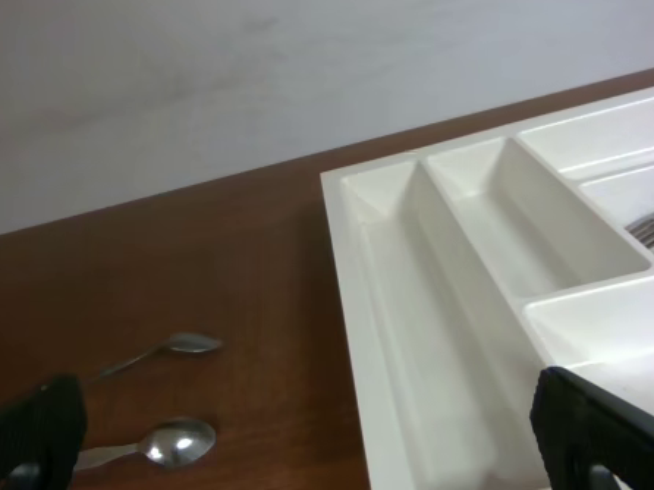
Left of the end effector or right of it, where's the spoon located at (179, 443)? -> left
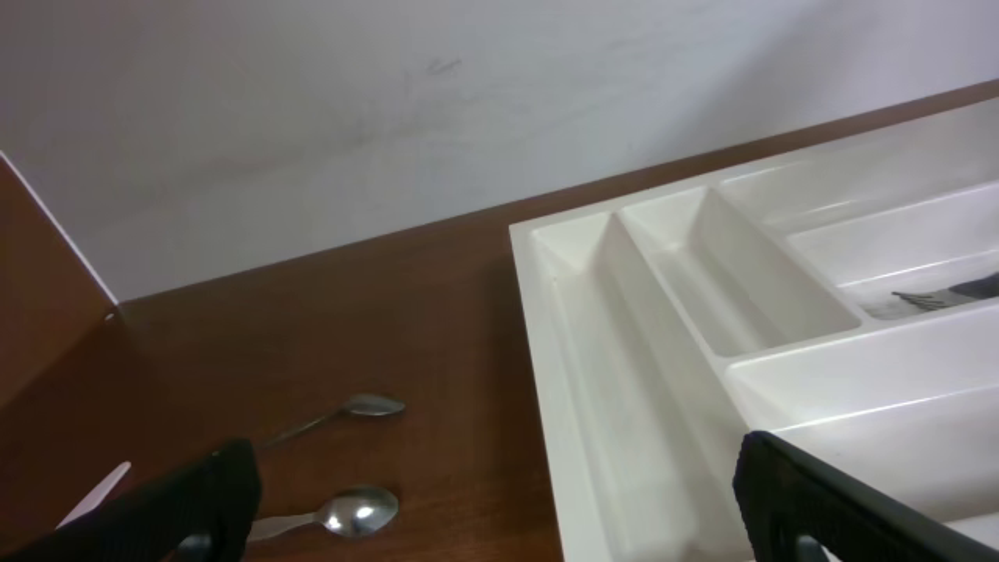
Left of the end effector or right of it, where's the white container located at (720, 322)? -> right
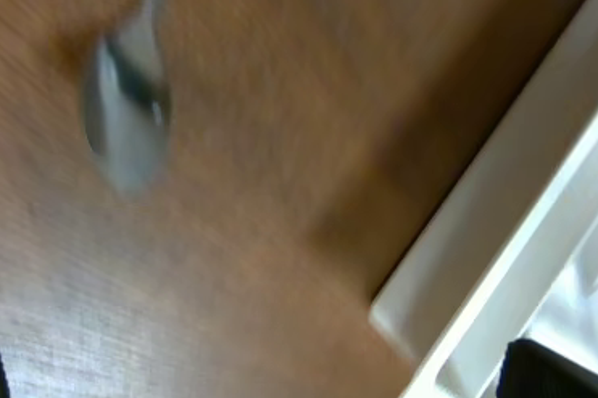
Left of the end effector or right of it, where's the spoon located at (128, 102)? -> left
